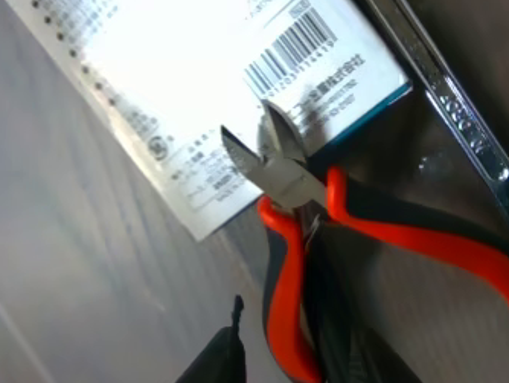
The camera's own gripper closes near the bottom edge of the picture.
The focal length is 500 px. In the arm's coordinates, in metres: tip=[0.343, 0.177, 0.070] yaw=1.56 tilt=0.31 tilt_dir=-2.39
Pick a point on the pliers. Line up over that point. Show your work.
Pliers: at (305, 202)
Going straight down, the gripper lands at: (347, 237)
Error right in the picture ≈ -0.007 m
Error up in the picture ≈ 0.022 m
Picture right, in the arm's axes = (cos(yaw), sin(yaw)) = (cos(1.56), sin(1.56)) = (0.011, 1.000)
Picture up, in the arm's axes = (-sin(yaw), cos(yaw)) = (-1.000, 0.011)
Move = error right · picture right + error up · picture up = -0.007 · (0.011, 1.000) + 0.022 · (-1.000, 0.011) = (-0.022, -0.007) m
Target = tip + move = (0.343, 0.177) + (-0.022, -0.007) = (0.321, 0.170) m
Distance to move = √((-0.022)² + (-0.007)²) = 0.023 m
Lined up before moving (within 0.02 m)? 0.023 ≥ 0.02, so no
